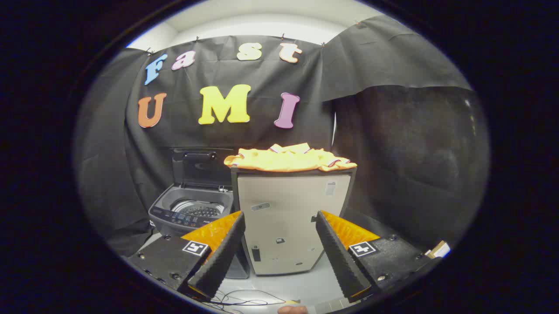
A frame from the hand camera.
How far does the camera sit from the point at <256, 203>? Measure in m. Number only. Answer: 0.403
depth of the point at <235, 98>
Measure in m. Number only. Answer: 0.842
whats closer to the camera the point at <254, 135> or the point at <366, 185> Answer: point at <366, 185>
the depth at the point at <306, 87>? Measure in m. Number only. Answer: 0.956
